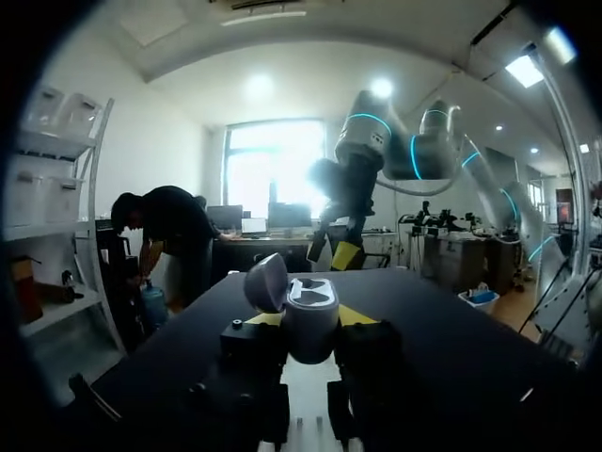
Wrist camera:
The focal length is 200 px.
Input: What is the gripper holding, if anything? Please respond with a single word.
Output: Case
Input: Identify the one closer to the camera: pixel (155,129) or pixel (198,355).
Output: Pixel (198,355).
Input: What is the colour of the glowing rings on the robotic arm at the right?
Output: The glowing rings are light blue.
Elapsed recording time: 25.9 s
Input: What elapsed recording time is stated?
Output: 25.9 seconds
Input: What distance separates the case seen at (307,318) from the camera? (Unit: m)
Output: Around 0.08 meters.
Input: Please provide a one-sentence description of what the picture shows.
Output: A wide-angle view of an indoor workspace shows a gripper holding a small open container above a dark table, with a robotic arm on the right and a person bending over on the left.
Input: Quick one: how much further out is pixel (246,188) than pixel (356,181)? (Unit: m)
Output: Around 2.68 meters.
